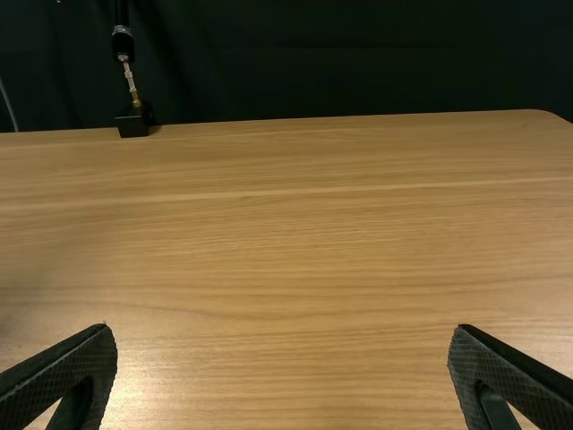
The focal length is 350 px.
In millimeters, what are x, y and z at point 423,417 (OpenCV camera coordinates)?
(88, 123, 210)

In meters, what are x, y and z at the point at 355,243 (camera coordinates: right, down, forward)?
(0.073, 0.026, 0.339)

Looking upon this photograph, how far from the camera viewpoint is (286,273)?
311 mm

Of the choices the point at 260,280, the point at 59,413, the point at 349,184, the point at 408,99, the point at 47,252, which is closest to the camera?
the point at 59,413

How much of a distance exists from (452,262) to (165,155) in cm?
40.2

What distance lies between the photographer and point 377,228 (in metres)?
0.356

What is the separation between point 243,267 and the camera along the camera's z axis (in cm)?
31.9

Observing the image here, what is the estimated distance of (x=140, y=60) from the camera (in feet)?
2.161

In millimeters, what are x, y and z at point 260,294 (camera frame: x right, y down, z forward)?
(-17, 66, 293)

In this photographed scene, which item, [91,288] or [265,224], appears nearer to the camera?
[91,288]

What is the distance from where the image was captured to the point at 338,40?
62.3cm

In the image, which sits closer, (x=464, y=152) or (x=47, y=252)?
(x=47, y=252)

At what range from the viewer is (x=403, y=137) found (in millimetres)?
526

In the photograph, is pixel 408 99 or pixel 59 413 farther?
pixel 408 99

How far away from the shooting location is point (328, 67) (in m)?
0.649

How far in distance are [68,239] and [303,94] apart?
49.1 cm

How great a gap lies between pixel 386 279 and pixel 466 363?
220 mm

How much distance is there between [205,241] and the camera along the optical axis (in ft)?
1.152

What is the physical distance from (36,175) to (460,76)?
72.5 centimetres

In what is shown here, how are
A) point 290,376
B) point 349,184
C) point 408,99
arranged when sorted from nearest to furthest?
1. point 290,376
2. point 349,184
3. point 408,99

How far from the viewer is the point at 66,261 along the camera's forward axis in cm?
33.6

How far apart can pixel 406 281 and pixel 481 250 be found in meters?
0.089

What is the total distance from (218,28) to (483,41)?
1.553 feet
